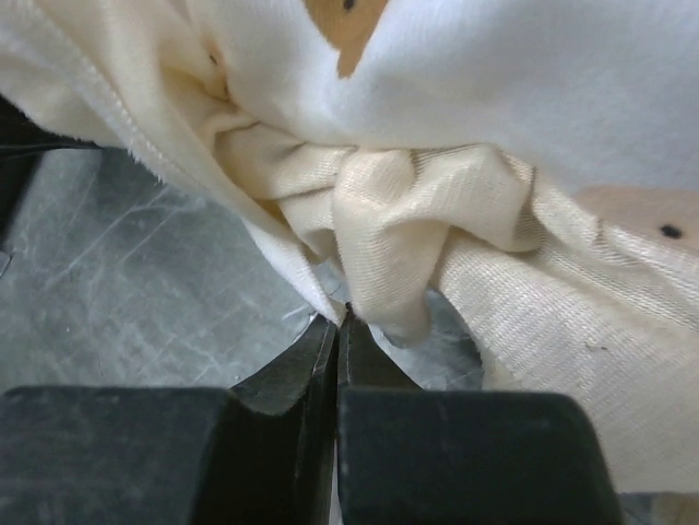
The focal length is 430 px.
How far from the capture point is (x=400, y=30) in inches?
2.70

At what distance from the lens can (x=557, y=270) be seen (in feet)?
0.288

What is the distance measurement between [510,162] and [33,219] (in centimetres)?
40.2

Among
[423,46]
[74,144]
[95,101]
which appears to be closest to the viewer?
[423,46]

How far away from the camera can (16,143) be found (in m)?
0.250

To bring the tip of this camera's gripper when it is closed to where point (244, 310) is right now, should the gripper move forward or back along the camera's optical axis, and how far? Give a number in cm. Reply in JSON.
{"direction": "forward", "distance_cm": 9.1}

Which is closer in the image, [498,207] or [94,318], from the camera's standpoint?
[498,207]

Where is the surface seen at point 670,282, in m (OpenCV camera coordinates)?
(0.053, 0.004, 0.072)

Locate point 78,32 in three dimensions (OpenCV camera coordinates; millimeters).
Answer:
(-58, -47, 88)

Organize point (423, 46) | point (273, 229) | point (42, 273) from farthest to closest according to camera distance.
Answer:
point (42, 273) → point (273, 229) → point (423, 46)

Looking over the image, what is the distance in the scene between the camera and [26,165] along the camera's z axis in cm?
36.2

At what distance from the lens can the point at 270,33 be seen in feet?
0.315

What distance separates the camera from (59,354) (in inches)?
12.10

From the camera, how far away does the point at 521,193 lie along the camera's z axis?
0.084m

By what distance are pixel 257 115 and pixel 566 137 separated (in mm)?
77

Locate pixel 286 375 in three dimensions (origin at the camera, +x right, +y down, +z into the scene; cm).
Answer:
(-1.4, 2.3, 8.4)

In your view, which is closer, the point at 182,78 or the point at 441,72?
the point at 441,72

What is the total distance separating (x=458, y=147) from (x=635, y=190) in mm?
33

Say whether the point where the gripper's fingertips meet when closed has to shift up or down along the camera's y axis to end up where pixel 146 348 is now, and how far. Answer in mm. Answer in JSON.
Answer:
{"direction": "down", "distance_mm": 37}

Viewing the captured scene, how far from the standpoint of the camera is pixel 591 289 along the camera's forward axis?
0.271 ft

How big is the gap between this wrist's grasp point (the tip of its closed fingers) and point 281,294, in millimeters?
89

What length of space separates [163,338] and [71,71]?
204 mm

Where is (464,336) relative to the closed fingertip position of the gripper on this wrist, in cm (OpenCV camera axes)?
(5.2, 1.4, 3.7)

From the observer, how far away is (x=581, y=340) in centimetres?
8.0

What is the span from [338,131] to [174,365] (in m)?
0.213

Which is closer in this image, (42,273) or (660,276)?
(660,276)
